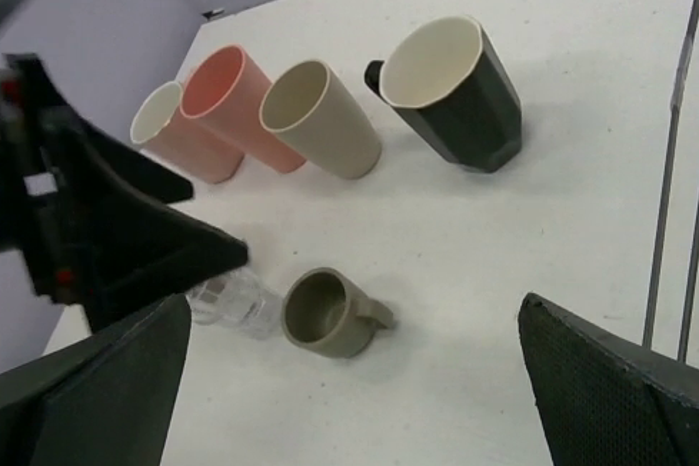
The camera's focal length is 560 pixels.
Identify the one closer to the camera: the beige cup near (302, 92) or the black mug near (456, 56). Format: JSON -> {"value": "black mug"}
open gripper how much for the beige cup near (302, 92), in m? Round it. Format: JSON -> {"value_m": 0.07}
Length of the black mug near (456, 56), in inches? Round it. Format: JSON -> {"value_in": 5}
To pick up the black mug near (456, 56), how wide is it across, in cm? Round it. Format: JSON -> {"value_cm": 8}
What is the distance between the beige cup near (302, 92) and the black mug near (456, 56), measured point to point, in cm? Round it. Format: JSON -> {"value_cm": 17}
